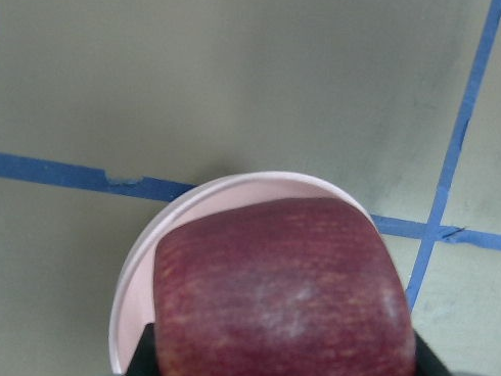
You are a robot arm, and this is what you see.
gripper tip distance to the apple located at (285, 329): 4.1 cm
